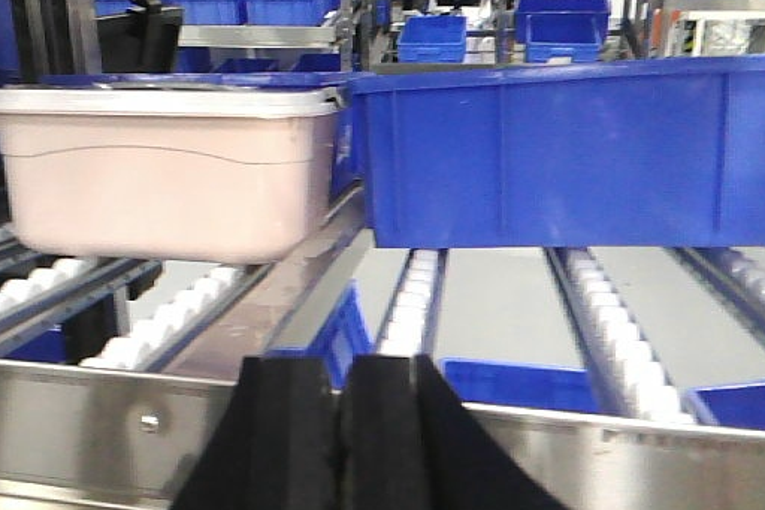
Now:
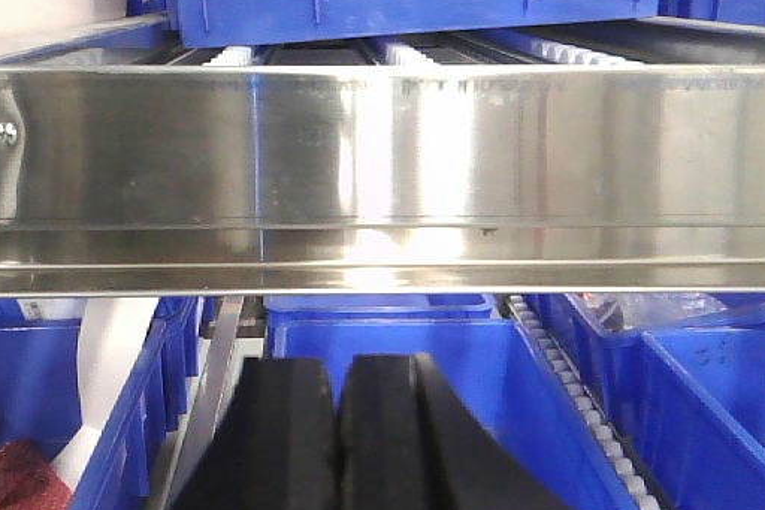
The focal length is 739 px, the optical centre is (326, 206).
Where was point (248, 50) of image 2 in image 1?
[435, 253]
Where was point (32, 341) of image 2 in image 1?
hidden
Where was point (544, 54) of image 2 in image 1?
[734, 268]
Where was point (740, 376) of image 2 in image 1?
out of view
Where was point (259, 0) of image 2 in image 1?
[449, 211]
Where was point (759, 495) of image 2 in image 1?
out of view
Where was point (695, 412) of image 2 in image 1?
out of view
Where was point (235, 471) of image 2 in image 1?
on the gripper
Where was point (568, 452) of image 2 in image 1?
out of view
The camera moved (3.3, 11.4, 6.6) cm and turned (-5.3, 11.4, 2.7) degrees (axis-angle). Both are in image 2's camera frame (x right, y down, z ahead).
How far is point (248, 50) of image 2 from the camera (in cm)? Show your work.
In image 1: (435, 253)
Lens distortion: small
With the camera's turn undone = (435, 253) rotated by (5.3, -11.4, -2.7) degrees = (288, 183)
Disparity in y = 183 - 50 = 133 px
Pixels from centre = 183 - 206 = -23 px
Depth = (focal length · move down - pixels from centre · move ahead) / disparity = (739 · 11.4 - (-23) · 6.6) / 133 = (8424.6 - (-151.8)) / 133 = 8576.4 / 133 = 64.5 cm
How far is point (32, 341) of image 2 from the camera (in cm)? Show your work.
In image 1: hidden, so can't triangulate
Depth by eye ≈ 92.5 cm
